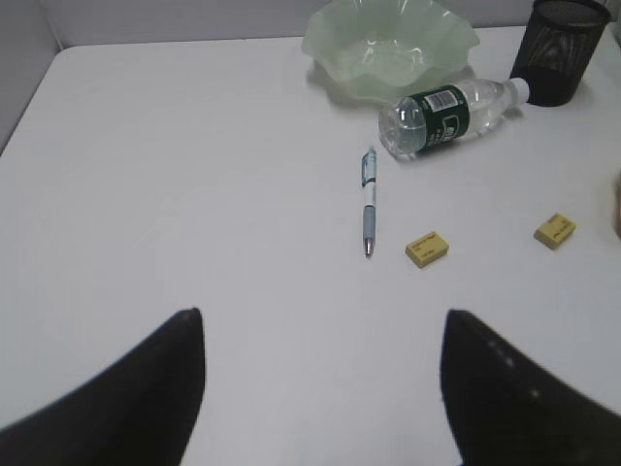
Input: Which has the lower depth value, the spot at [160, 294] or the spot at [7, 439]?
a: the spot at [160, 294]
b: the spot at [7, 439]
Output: b
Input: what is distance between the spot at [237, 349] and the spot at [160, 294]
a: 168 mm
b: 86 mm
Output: b
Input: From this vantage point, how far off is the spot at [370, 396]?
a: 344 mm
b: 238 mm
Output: a
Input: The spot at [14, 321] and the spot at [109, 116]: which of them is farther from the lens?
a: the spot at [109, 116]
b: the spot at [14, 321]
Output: a
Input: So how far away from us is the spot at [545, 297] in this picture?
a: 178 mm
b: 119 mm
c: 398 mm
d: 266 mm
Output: c
